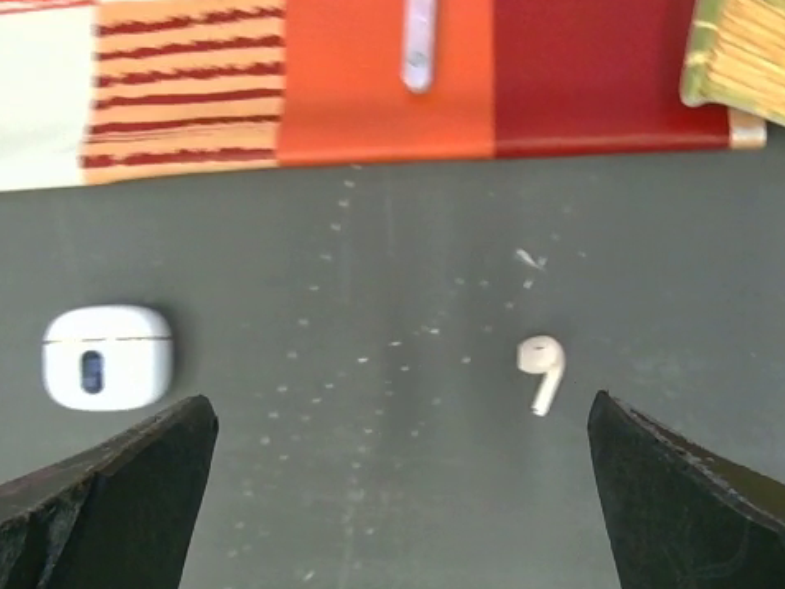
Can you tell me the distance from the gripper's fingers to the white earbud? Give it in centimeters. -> 11.8 cm
